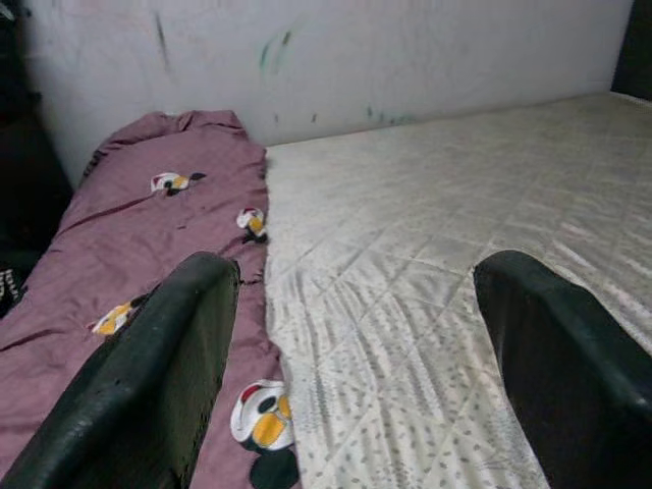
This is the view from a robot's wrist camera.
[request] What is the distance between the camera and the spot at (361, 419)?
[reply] Around 0.489 metres.
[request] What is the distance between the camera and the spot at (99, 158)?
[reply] Around 1.161 metres.
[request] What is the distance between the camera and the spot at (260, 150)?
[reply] Around 1.125 metres.
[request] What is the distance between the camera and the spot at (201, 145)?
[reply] Around 1.123 metres.
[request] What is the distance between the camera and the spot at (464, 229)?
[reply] Around 0.795 metres.
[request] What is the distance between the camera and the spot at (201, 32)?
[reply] Around 1.134 metres.
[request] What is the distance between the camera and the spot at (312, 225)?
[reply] Somewhere near 0.867 metres.
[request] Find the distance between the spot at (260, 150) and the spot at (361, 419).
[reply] ~0.813 metres
